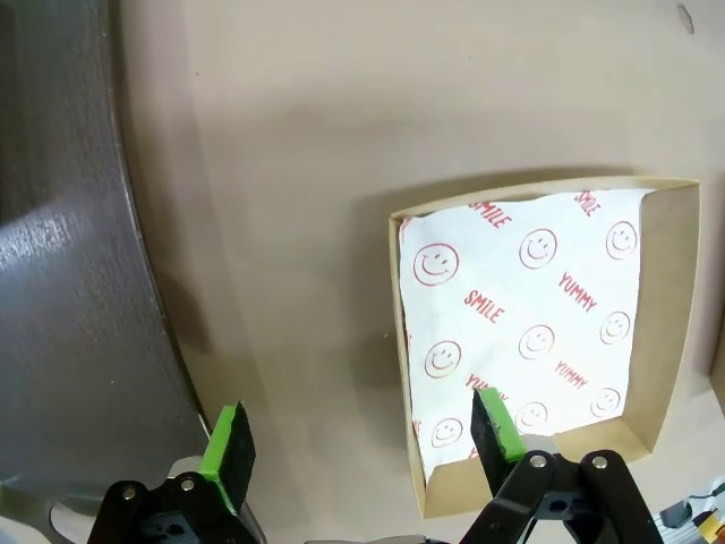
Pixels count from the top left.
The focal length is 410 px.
The estimated distance from the empty box at (651, 363) to the surface at (53, 373) is 31 centimeters.
The 3D distance between the surface at (117, 431) and the surface at (448, 61) comes to 24 centimeters.
Along the camera's viewing axis, the surface at (53, 373) is 17 centimeters out.
The z-distance from the camera to the empty box at (651, 363) is 17 centimeters.
Out of the surface at (117, 431) and the surface at (90, 162), the one further from the camera is the surface at (117, 431).
In camera coordinates, the surface at (450, 302) has a depth of 17 centimeters.
A straight line from the surface at (175, 300) to the surface at (90, 162) would be 7 centimeters long.
